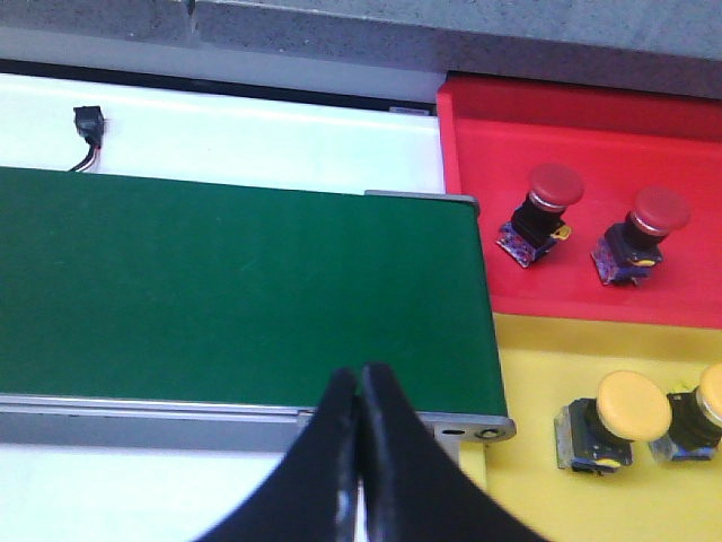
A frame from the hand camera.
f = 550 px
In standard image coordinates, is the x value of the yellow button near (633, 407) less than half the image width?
no

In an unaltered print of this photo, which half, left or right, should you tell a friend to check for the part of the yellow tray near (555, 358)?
right

